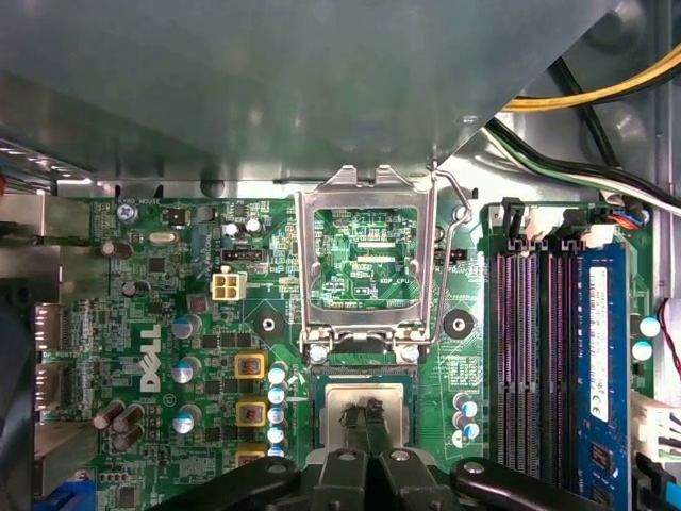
| camera-to-cpu distance | 16 cm |
| the green motherboard at pixel column 170, row 310 depth (from camera) | 17 cm |
| depth of the surface at column 472, row 247 | 17 cm |
| the surface at column 618, row 487 to the surface at column 150, row 492 straight line | 17 cm |
